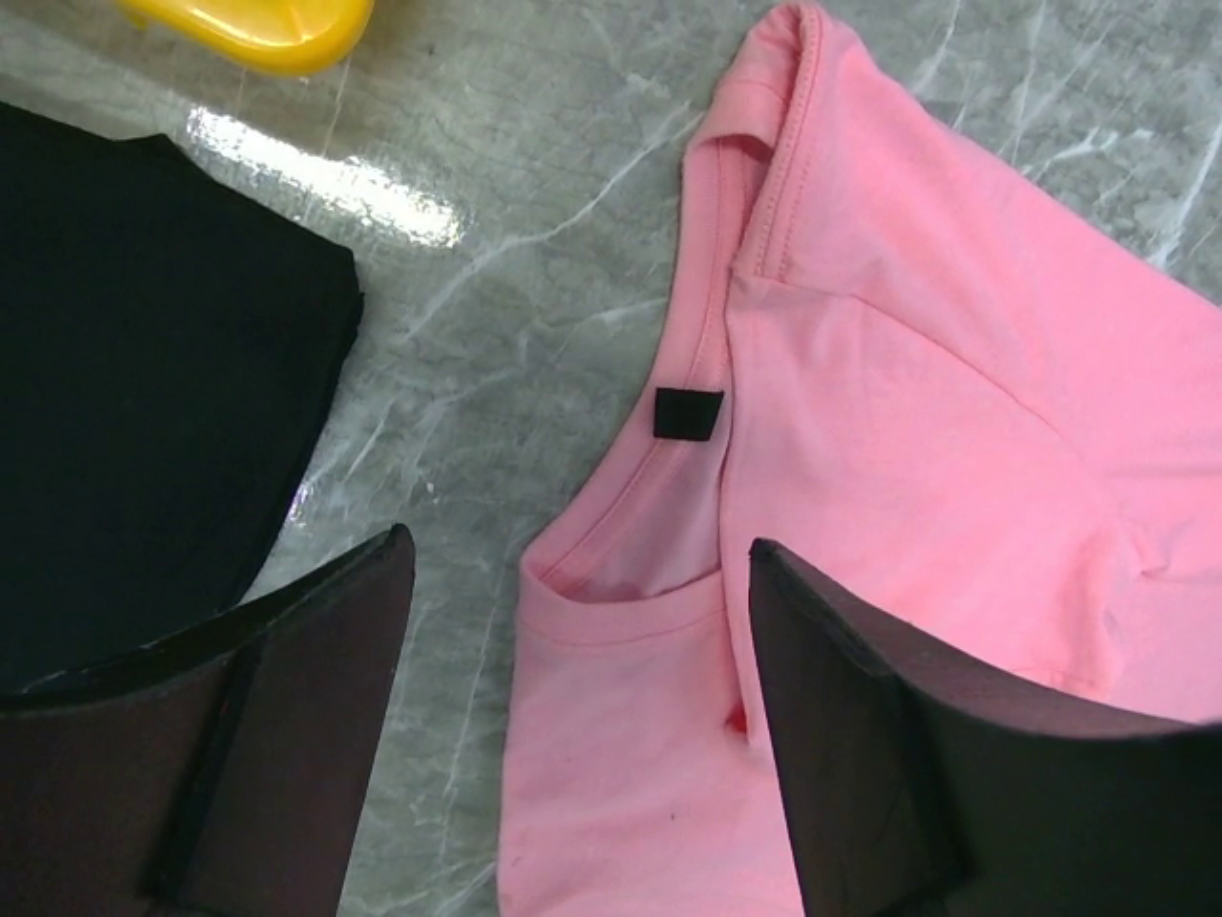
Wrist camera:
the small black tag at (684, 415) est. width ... 0.019 m.
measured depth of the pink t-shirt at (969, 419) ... 0.264 m.
